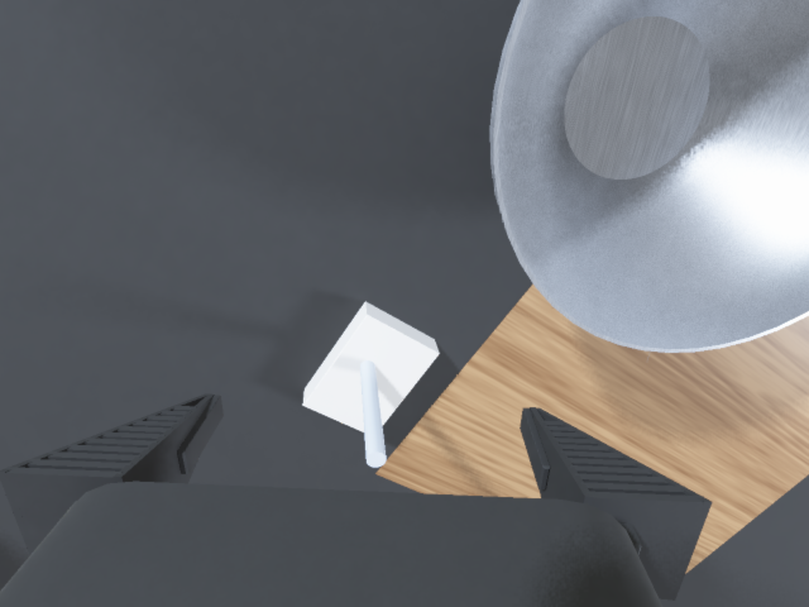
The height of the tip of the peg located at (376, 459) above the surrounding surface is 6.4 centimetres.
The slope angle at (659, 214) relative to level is 44°.
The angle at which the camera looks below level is 63°.
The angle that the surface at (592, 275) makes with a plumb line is 36°.
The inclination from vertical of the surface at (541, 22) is 38°.
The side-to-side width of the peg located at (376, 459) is 0.8 centimetres.
